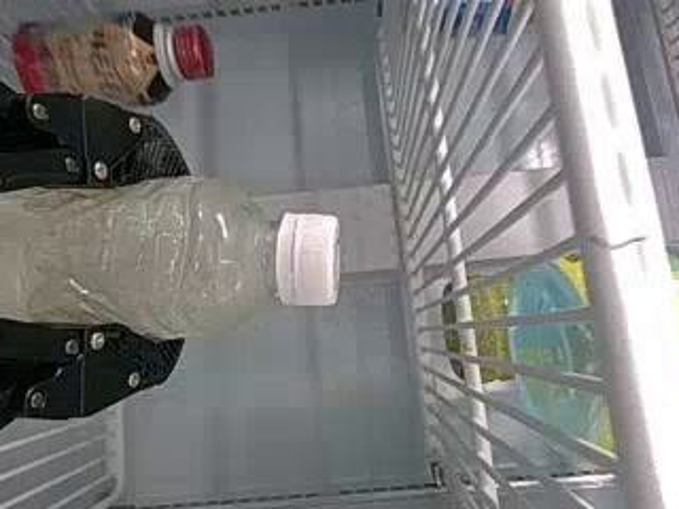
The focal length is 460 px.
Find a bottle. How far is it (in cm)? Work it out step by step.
Position in the image: (158, 255)
Edge pixels: (147, 181), (147, 336)
Span in pixels = 336 - 181 = 155 px
Physical span ≈ 4.7 cm
Depth = focal length * physical span / span in pixels = 460 * 4.7 / 155 = 13.9 cm
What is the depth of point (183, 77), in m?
0.33
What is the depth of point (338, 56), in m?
0.49
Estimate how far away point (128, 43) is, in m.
0.31
